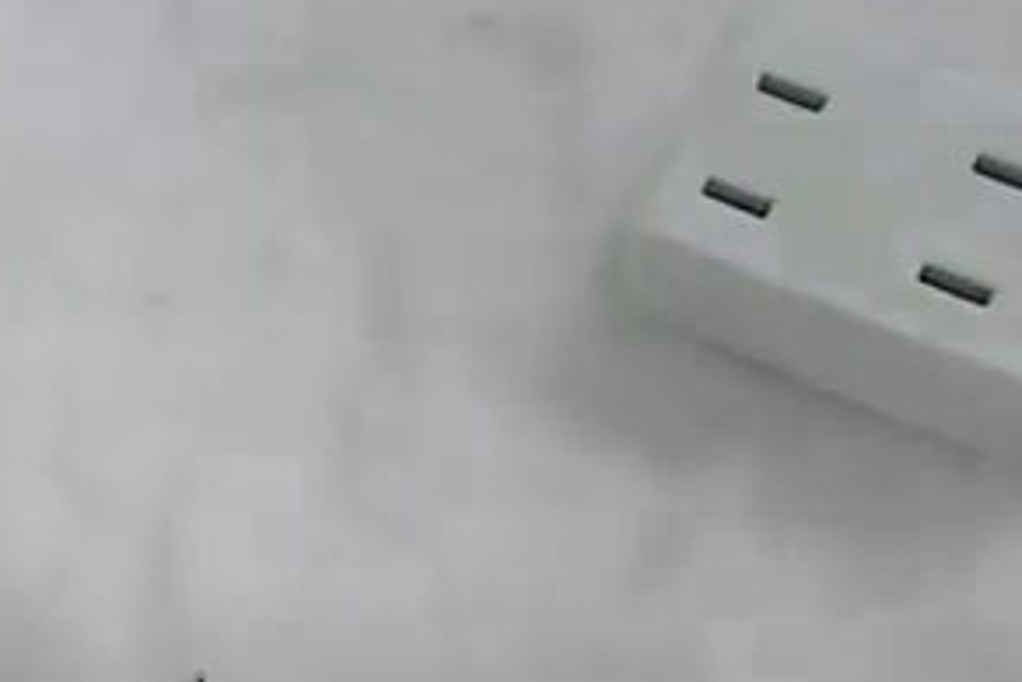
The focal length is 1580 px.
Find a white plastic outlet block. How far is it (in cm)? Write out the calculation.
Pixel: (890, 229)
Edges: (852, 397), (979, 83)
Size in pixels = sqrt((979 - 852)^2 + (397 - 83)^2) = 339 px
Actual size ≈ 3.4 cm
Distance = focal length * actual size / size in pixels = 1580 * 3.4 / 339 = 15.8 cm
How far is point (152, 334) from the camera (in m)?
0.185
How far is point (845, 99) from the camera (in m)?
0.163
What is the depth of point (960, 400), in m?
0.157
